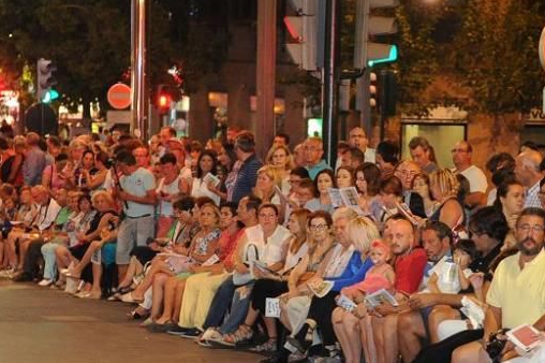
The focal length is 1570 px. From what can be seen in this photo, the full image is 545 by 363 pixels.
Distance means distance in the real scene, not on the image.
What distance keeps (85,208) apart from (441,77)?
18.9m

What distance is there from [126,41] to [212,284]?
1162 inches

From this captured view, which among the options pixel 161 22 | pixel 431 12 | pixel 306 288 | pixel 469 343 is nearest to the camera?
pixel 469 343

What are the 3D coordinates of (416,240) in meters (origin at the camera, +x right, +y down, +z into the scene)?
(1.24, 0.50, 13.47)

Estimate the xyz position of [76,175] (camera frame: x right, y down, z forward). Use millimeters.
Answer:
(-2936, -86, 23809)

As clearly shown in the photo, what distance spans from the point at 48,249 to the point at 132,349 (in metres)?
6.68

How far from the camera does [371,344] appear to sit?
1292cm

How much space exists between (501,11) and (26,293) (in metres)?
20.2

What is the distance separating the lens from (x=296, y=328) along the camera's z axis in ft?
46.6

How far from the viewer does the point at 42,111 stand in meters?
32.8

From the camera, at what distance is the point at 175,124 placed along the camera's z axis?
178 feet

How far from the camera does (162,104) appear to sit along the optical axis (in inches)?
1844

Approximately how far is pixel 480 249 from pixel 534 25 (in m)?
26.2

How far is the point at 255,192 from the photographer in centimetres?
1726

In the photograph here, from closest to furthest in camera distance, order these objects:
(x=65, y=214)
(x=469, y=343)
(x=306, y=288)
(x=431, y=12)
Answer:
(x=469, y=343), (x=306, y=288), (x=65, y=214), (x=431, y=12)

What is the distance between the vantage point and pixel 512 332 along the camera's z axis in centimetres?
1011

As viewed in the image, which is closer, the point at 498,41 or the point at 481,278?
the point at 481,278

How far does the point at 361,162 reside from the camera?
53.2 ft

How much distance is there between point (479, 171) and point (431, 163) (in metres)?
0.89

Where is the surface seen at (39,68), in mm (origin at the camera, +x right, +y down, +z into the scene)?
(-5411, -2626, 36941)

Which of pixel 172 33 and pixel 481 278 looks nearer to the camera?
pixel 481 278

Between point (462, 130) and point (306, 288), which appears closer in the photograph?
point (306, 288)

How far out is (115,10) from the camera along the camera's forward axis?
44698mm
